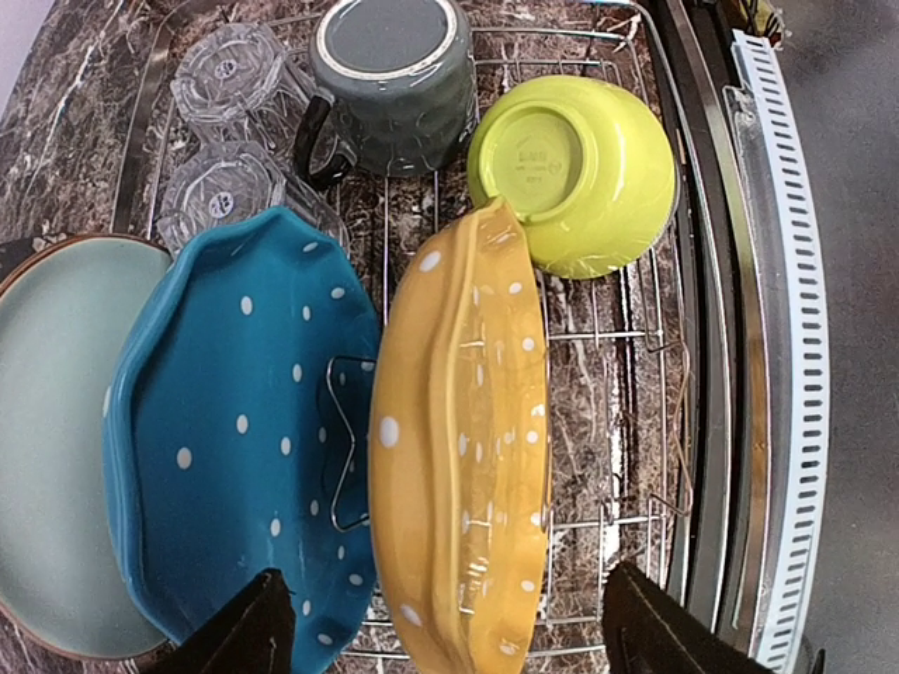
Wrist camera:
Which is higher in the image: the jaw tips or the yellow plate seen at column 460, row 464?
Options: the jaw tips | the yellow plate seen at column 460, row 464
the yellow plate seen at column 460, row 464
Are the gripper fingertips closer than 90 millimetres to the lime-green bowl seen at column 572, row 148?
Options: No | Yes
No
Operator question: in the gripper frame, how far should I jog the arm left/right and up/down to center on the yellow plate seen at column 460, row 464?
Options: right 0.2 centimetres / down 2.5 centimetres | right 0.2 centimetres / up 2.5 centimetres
right 0.2 centimetres / up 2.5 centimetres
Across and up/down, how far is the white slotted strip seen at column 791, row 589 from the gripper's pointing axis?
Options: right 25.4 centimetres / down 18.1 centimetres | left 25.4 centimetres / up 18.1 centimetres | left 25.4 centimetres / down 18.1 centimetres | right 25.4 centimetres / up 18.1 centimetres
right 25.4 centimetres / down 18.1 centimetres
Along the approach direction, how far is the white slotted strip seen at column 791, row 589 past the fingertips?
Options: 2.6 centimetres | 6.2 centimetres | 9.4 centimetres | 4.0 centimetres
9.4 centimetres
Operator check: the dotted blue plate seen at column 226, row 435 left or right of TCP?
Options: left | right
left
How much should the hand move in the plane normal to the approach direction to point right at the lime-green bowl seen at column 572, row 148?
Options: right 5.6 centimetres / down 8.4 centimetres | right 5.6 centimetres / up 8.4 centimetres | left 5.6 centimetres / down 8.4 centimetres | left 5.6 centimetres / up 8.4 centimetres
right 5.6 centimetres / up 8.4 centimetres
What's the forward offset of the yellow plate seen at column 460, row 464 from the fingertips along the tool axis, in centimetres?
1.5 centimetres
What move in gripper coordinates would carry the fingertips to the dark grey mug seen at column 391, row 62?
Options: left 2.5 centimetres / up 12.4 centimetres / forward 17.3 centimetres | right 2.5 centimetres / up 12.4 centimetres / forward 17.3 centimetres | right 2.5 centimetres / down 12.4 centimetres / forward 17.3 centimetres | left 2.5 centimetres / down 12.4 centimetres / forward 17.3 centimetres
left 2.5 centimetres / up 12.4 centimetres / forward 17.3 centimetres
